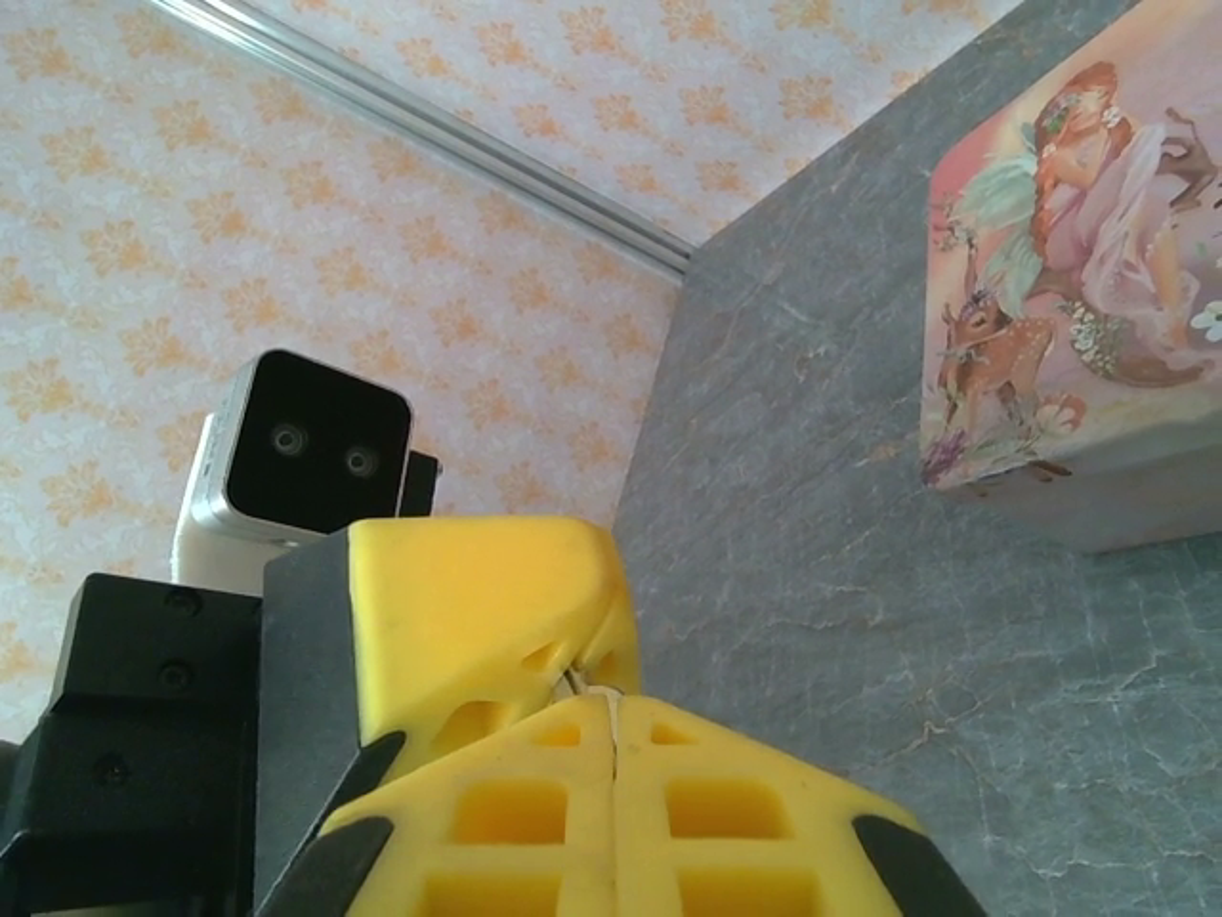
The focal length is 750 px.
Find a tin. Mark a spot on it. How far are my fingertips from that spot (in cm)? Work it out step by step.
Where the fingertips would meet: pixel (621, 733), depth ≈ 9.3 cm
Tin: pixel (1079, 287), depth ≈ 25.4 cm
Ahead = object depth - fingertip depth = 25.4 - 9.3 = 16.1 cm
Right of the fingertips ≈ 15.8 cm
Down from the fingertips ≈ -9.2 cm
Total distance = √(ahead² + right² + down²) = √(16.1² + 15.8² + (-9.2)²) = 24.4 cm
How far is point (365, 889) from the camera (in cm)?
5.6
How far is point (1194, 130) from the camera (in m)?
0.237
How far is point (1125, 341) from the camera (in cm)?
23.1
